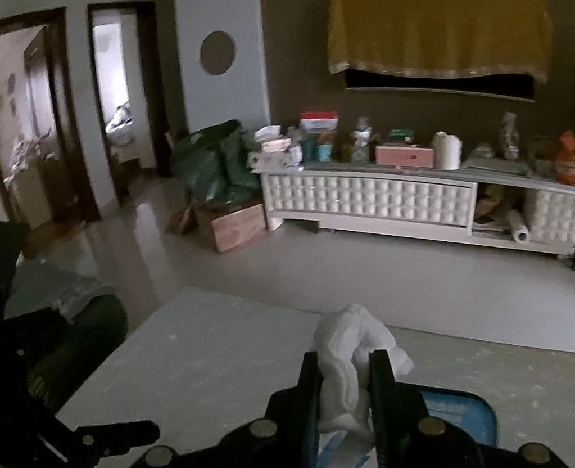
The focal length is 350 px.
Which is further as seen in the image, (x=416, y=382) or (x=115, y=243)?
(x=115, y=243)

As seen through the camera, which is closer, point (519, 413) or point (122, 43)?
point (519, 413)

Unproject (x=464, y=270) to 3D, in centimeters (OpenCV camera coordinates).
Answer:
(79.4, 15.2, 139.6)

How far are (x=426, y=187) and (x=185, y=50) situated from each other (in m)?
1.863

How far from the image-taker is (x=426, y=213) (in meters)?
1.567

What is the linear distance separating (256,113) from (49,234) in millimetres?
2339

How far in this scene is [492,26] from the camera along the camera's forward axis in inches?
48.48

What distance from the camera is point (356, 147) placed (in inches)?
61.61

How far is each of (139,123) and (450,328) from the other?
3767 mm

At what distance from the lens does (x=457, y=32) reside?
1332mm

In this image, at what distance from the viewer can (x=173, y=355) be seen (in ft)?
1.910

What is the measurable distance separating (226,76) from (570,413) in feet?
7.638

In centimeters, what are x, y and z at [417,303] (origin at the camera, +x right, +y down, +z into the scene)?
(50.8, 26.9, 125.6)

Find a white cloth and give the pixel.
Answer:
[349, 346]

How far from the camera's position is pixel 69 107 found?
7.967 feet

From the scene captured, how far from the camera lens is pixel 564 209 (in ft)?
4.040

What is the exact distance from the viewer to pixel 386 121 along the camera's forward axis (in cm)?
174.6

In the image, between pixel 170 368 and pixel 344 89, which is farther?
pixel 344 89
